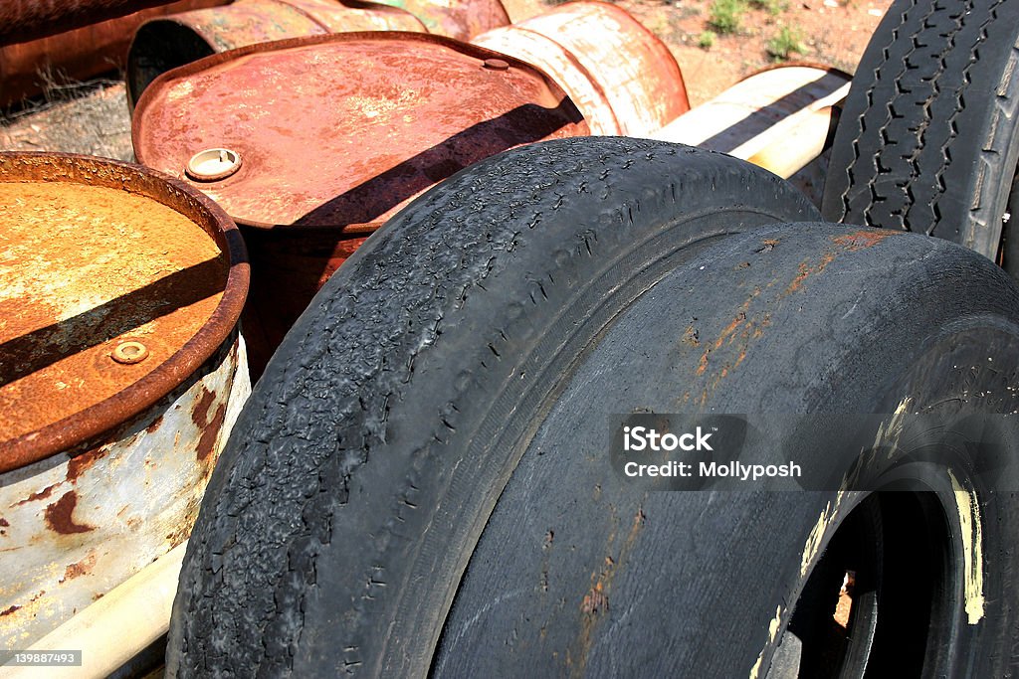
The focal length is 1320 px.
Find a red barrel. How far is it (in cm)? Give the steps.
Position in the image: (334, 142)
Edges: (141, 161), (551, 82)
Span in the image = √((551 - 141)² + (161 - 82)²) = 418 px
Actual span ≈ 51.9 cm
Distance from the camera = focal length · actual span / span in the image = 1320 · 51.9 / 418 = 163.9 cm
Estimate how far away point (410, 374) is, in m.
0.993
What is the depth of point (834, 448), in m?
0.990
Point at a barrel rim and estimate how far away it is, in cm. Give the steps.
Position in the image: (308, 43)
Edges: (131, 116), (547, 74)
Span in the image = √((547 - 131)² + (116 - 74)²) = 418 px
Actual span ≈ 56.2 cm
Distance from the camera = focal length · actual span / span in the image = 1320 · 56.2 / 418 = 177.5 cm
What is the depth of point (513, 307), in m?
1.026
